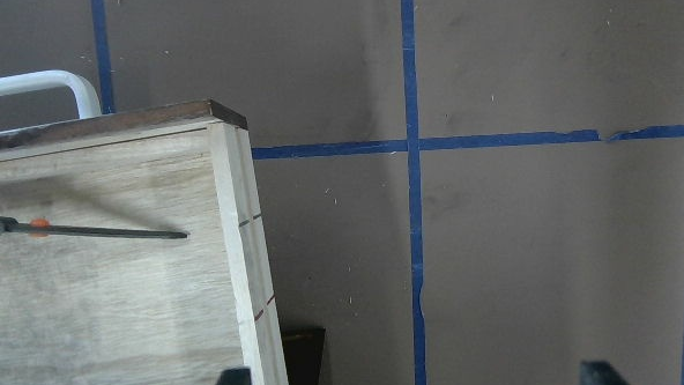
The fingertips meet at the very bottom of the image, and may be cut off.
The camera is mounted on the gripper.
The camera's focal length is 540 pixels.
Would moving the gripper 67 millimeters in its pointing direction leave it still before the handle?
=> yes
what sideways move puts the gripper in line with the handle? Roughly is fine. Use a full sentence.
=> Taken left-right from the claw, the handle is located 188 millimeters left.
